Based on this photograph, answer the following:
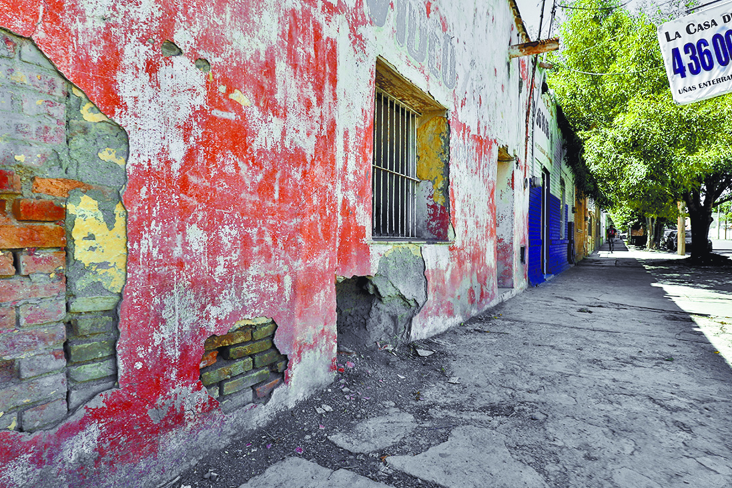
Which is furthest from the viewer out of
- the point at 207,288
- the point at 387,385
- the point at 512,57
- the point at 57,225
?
the point at 512,57

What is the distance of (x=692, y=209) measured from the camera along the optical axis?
13.9 metres

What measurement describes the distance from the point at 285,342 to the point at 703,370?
351 cm

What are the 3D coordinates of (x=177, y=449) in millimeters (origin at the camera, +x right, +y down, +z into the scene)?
(-849, 930, 1879)

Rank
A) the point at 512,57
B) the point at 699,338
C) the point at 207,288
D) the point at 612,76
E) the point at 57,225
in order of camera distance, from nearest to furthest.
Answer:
the point at 57,225, the point at 207,288, the point at 699,338, the point at 512,57, the point at 612,76

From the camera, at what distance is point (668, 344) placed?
4206 mm

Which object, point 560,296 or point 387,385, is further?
point 560,296

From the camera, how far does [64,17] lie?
1.51m

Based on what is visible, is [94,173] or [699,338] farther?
[699,338]

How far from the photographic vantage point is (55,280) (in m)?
1.52

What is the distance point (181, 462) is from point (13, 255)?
112cm

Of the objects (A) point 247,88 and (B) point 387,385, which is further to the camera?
(B) point 387,385

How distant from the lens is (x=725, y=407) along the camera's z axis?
2.70 metres

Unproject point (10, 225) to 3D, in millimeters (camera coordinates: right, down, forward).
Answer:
(-1203, -61, 1426)

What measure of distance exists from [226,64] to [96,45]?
579 mm

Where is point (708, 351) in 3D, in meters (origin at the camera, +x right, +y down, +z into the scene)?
(3.35, 1.05, 3.96)

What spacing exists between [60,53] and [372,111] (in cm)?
219

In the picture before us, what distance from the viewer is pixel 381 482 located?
191 cm

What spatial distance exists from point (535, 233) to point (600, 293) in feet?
5.76

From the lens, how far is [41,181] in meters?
1.49

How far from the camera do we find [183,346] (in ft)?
6.22

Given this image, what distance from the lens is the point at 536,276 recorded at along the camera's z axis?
8849 mm

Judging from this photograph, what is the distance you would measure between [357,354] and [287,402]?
3.15ft
